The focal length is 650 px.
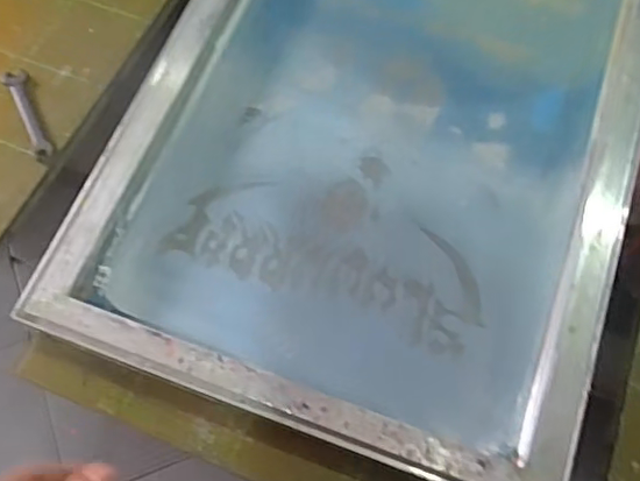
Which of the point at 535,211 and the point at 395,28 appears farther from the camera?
the point at 395,28

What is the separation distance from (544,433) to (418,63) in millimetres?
377

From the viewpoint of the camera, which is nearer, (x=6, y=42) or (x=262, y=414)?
(x=262, y=414)

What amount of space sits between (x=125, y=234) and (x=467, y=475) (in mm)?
363

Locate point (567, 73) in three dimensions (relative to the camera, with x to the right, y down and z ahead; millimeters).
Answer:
(251, -168, 678)

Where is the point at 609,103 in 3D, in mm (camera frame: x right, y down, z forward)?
(283, -133, 654)

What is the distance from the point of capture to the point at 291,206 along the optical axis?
61.3 cm

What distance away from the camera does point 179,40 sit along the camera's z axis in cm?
66.2

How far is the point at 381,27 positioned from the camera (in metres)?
0.691

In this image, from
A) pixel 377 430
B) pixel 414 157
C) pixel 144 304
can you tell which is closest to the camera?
pixel 377 430

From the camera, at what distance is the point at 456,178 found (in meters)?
0.629

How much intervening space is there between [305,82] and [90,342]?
13.11 inches

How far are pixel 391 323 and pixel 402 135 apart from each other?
191 mm

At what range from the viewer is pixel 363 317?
57.0 cm

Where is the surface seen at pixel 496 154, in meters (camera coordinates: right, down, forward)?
(0.171, -0.082, 0.643)

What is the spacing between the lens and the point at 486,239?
605 millimetres

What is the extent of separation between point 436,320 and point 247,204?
0.205 metres

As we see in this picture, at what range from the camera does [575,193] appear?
0.618 meters

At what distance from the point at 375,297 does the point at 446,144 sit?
0.573ft

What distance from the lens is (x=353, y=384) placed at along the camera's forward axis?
0.549m

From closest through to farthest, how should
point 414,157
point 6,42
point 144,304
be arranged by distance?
point 144,304
point 414,157
point 6,42

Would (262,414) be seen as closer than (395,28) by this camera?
Yes

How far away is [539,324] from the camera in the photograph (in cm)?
56.7
